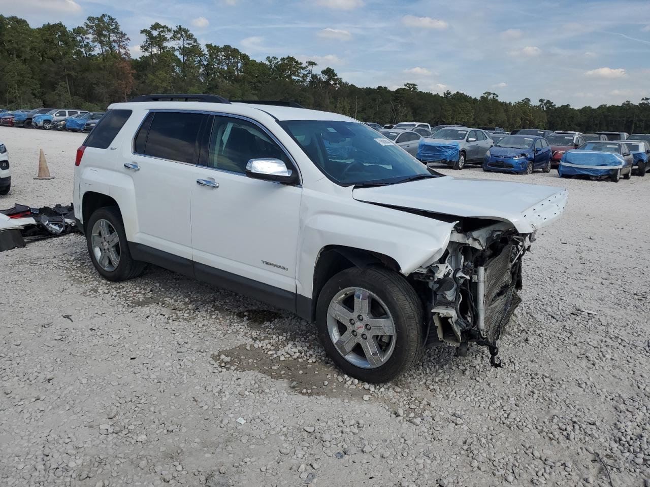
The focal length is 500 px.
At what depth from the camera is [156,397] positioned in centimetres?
344

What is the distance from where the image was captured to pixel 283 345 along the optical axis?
4223 mm

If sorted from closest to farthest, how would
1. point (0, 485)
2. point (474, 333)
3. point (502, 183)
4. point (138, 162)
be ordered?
1. point (0, 485)
2. point (474, 333)
3. point (502, 183)
4. point (138, 162)

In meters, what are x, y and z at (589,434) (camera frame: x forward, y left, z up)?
(3.16, -1.67, -1.21)

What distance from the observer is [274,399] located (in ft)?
11.3

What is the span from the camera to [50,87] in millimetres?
75562

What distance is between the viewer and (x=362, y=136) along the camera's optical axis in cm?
463

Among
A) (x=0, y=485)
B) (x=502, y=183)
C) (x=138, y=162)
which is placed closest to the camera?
(x=0, y=485)

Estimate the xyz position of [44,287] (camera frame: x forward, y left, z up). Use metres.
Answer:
(5.34, 2.98, -0.47)

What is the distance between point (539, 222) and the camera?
3.21 m

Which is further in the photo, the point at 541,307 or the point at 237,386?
the point at 541,307

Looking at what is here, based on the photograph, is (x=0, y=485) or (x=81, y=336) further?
(x=81, y=336)

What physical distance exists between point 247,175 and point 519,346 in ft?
8.89

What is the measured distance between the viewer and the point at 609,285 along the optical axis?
594 centimetres

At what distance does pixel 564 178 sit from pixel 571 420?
17.7m

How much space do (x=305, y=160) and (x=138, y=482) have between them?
242 cm

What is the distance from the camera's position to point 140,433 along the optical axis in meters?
3.05

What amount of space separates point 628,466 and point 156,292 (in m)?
4.35

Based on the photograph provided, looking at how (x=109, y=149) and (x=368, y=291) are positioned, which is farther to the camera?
(x=109, y=149)

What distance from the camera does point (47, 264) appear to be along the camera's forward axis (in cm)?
611

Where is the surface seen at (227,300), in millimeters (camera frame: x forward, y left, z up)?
(5148, 1004, -587)

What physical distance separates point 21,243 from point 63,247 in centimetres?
56

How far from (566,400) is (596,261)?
4153mm
